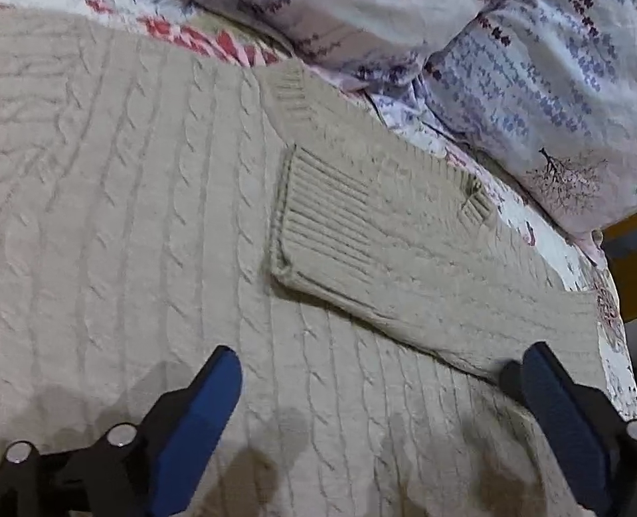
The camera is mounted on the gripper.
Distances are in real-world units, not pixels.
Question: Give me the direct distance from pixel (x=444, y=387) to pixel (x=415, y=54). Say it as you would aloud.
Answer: Nine inches

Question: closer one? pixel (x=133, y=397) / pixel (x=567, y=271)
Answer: Pixel (x=133, y=397)

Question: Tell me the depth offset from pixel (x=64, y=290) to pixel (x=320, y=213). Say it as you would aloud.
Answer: Three inches

